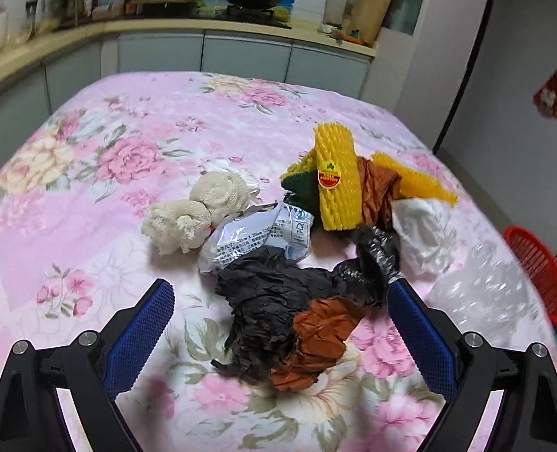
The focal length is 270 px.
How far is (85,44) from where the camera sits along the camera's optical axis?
620 millimetres

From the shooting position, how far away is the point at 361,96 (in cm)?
115.9

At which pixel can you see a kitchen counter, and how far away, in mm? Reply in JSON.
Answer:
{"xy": [234, 26], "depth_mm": 851}

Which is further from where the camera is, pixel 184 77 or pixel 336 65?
pixel 336 65

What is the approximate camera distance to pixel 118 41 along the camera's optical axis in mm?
769

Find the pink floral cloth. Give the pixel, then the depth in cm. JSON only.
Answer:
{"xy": [110, 224], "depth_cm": 19.4}

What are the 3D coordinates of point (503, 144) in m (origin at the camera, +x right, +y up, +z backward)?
(1.782, 0.601, -1.543)

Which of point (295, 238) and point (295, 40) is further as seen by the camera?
point (295, 40)

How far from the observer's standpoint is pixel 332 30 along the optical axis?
1.243 m

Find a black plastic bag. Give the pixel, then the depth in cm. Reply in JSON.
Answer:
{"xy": [381, 250], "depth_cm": 17.2}

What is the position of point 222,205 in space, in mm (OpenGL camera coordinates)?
(-37, 14, -180)

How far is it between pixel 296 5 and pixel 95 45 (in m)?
1.135

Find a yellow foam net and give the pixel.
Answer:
[336, 179]

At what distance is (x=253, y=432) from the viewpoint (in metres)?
0.114

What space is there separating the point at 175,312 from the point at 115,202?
0.402ft

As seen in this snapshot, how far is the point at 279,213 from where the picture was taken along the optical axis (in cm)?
17.1

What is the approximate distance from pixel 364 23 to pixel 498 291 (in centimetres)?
133.2

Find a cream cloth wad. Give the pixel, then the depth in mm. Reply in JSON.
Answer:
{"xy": [199, 210], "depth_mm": 168}

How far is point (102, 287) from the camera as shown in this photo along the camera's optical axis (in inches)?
6.10

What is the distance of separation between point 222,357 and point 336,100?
20.25 inches

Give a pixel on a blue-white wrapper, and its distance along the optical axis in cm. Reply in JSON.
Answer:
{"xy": [252, 241], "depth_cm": 15.3}

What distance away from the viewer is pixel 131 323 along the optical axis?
7.8cm

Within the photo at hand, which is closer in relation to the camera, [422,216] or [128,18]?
[422,216]
